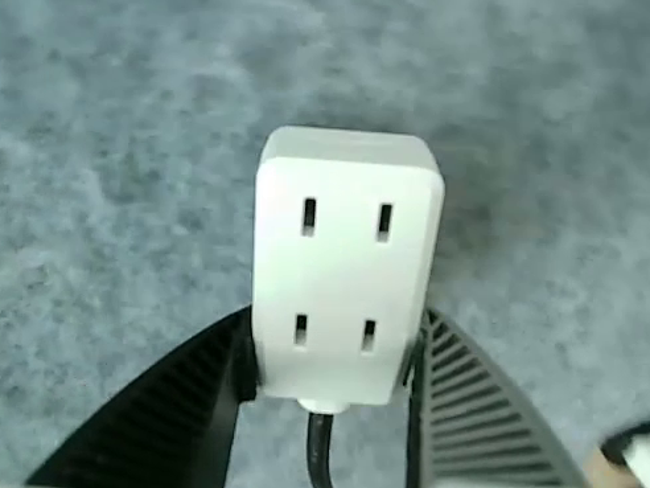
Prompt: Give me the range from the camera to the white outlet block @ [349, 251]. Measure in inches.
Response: 4.2

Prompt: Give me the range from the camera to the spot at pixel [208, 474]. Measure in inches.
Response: 3.7

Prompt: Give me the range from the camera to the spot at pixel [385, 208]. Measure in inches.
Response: 4.1

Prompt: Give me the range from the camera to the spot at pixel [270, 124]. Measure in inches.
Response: 4.4

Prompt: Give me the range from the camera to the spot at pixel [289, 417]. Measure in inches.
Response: 6.3

